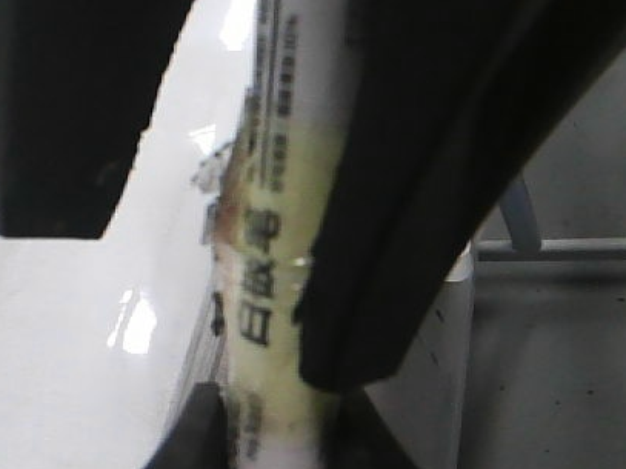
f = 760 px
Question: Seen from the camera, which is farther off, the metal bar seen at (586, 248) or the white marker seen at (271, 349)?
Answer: the metal bar

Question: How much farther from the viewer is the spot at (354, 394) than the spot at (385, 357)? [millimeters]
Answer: roughly 21mm

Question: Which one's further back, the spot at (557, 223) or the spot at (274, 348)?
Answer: the spot at (557, 223)

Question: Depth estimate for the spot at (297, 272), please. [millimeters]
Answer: roughly 86mm

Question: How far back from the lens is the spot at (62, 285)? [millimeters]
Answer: roughly 235mm

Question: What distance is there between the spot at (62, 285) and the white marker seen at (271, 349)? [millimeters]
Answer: roughly 163mm

